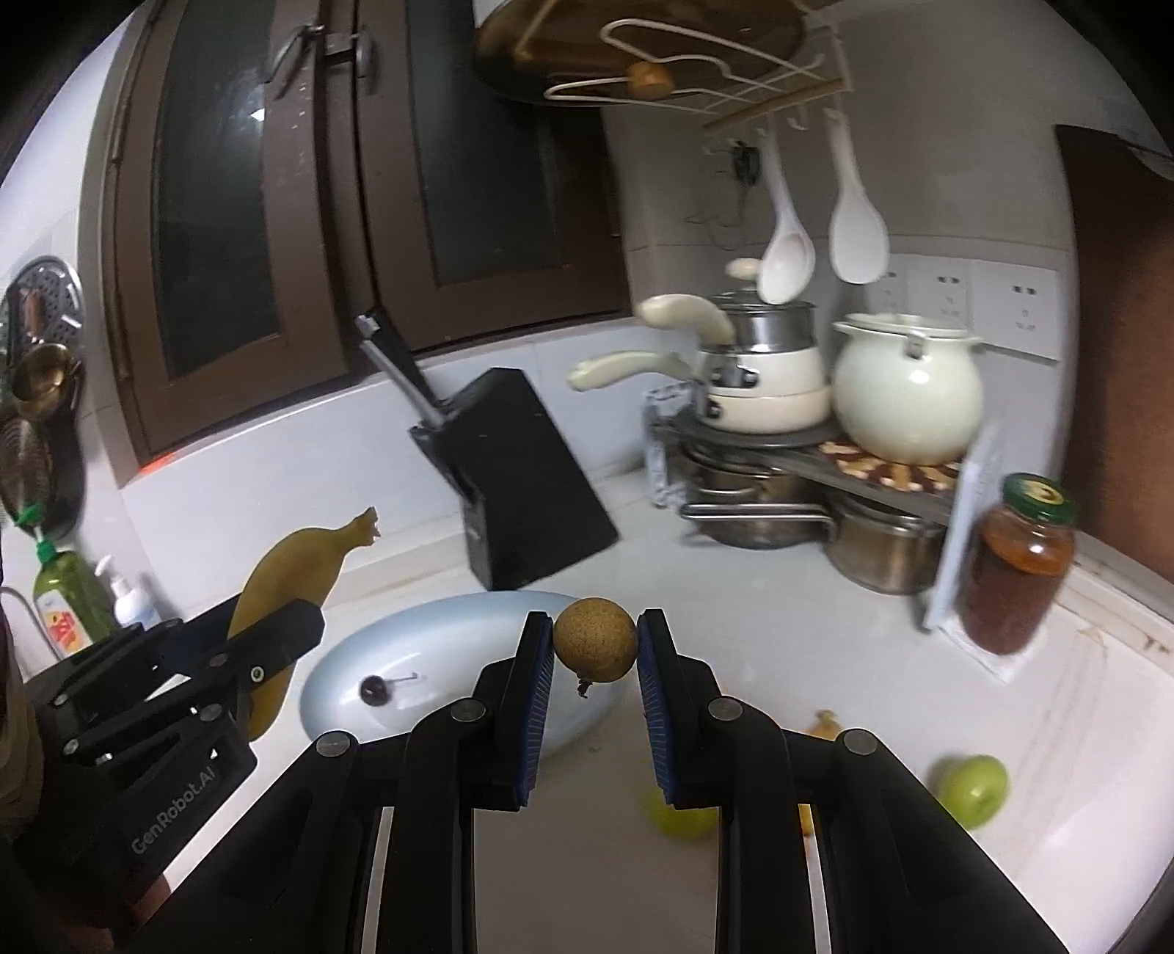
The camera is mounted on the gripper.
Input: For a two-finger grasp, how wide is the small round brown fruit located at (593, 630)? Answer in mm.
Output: approximately 21 mm
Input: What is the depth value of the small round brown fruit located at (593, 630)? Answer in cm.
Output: approximately 11.0 cm
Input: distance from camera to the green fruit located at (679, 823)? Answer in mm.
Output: approximately 205 mm
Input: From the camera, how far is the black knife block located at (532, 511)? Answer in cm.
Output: approximately 47.1 cm
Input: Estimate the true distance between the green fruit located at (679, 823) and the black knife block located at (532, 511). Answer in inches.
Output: approximately 13.2 in
